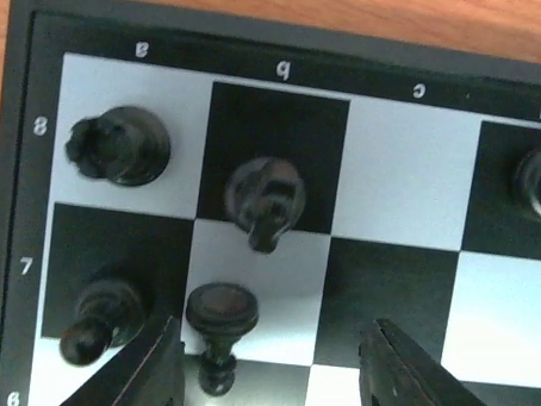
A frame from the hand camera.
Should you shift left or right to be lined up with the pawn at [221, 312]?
left

